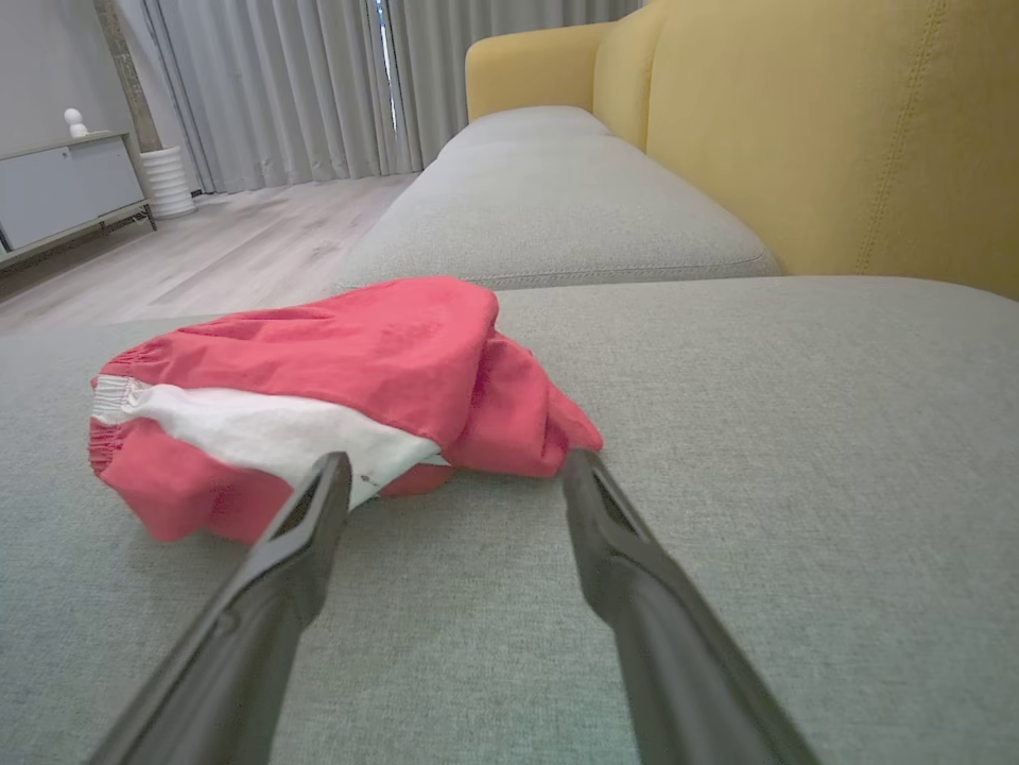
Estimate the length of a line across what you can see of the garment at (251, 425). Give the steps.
Actual span: about 18.8 cm
Edges: (91, 461), (539, 363)
Span in the image = sqrt((539 - 91)^2 + (461 - 363)^2) = 459 px
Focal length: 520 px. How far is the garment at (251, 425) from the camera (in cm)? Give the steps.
Depth = focal length * actual span / span in the image = 520 * 18.8 / 459 = 21.3 cm
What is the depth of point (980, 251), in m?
0.480
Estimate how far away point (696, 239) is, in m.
0.603
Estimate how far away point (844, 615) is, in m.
0.169
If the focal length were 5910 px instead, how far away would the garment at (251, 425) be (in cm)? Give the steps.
Depth = focal length * actual span / span in the image = 5910 * 18.8 / 459 = 242.1 cm
